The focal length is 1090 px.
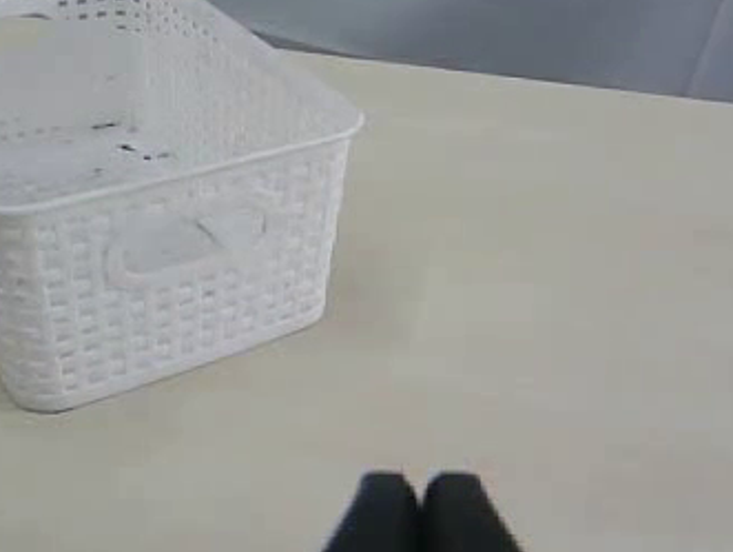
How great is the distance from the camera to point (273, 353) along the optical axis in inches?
16.99

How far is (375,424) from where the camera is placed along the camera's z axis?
401mm

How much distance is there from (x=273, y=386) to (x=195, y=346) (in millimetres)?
33

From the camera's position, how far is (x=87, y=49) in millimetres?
544

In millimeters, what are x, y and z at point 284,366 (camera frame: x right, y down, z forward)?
(-32, 35, 425)

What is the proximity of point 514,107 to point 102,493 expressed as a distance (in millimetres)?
367

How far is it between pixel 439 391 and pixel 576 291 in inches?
3.88

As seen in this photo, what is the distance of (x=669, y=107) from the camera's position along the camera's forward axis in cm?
65.4

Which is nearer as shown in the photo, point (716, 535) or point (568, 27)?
point (716, 535)

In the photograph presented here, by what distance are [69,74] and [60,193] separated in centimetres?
6.7

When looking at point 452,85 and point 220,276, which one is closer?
point 220,276

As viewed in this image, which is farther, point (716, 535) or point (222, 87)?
point (222, 87)

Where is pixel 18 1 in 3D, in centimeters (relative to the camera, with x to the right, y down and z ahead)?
(-16.2, -12.8, 51.5)

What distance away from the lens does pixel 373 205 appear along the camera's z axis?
53.3 cm

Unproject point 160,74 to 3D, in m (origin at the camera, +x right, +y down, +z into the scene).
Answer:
(-0.102, -0.100, 0.544)

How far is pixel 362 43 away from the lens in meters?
0.862

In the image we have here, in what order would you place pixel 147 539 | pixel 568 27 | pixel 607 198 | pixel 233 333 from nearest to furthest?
pixel 147 539, pixel 233 333, pixel 607 198, pixel 568 27

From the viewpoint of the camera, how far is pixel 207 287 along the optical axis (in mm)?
398

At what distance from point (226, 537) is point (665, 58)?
1.931 feet

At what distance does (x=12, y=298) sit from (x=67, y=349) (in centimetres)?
2.9

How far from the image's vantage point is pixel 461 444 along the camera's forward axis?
395 millimetres

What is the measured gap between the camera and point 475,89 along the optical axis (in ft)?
2.153

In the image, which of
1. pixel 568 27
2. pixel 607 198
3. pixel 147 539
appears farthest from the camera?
pixel 568 27
